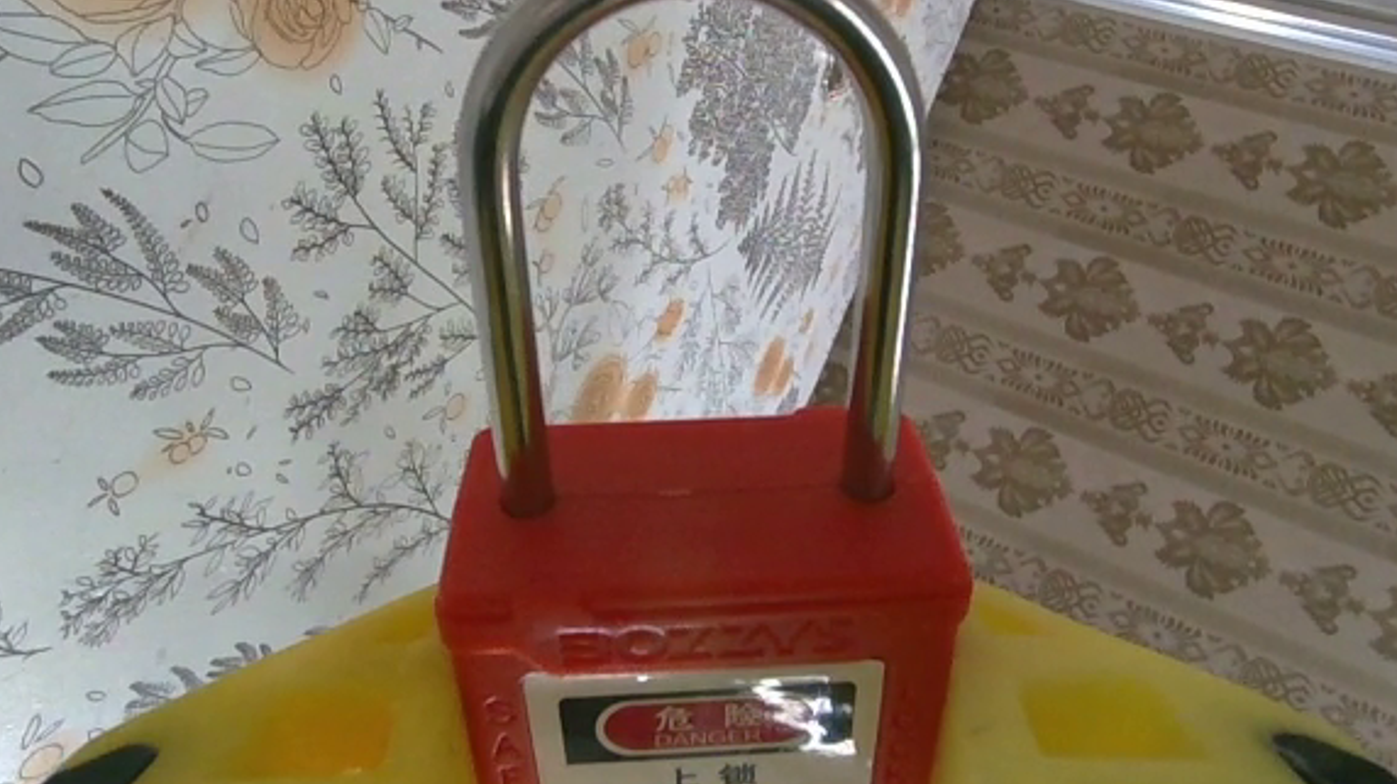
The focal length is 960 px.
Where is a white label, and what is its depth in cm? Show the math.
Pixel: (704, 770)
Edges: (538, 765), (870, 765)
Apparent size = 870 − 538 = 332 px
True size ≈ 2.7 cm
Distance = focal length × true size / apparent size = 960 × 2.7 / 332 = 7.8 cm
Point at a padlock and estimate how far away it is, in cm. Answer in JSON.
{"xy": [699, 619], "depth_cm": 6.9}
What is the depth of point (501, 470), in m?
0.08
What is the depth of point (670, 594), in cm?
6.9
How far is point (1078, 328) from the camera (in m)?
0.72
